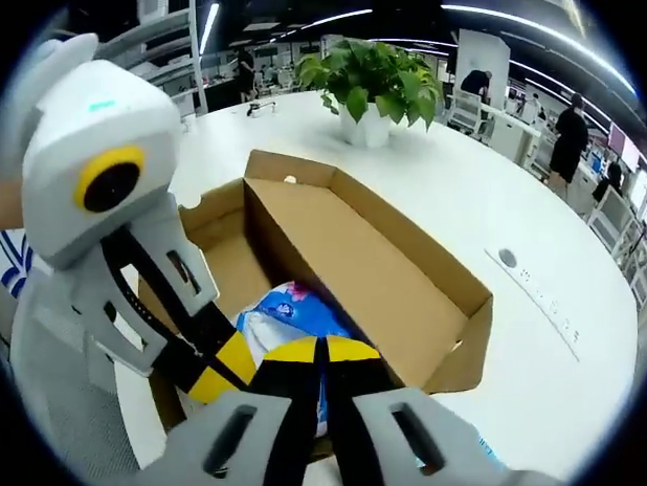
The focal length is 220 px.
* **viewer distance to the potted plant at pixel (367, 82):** 0.380 metres
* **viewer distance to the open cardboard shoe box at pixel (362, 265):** 0.200 metres
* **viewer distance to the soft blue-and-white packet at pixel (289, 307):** 0.159 metres
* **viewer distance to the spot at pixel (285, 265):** 0.221 metres
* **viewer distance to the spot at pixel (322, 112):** 0.843 metres
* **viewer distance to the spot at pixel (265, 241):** 0.261 metres
